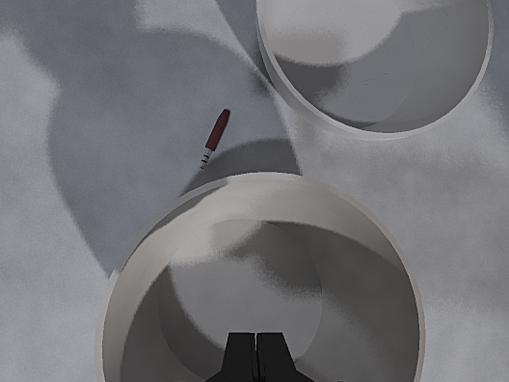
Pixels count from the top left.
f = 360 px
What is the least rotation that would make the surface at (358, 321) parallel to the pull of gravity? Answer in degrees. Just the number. 13
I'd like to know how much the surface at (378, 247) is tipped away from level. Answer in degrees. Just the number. 88
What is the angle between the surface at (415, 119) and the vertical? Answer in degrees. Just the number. 19
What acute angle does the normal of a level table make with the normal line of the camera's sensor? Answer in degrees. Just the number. 12
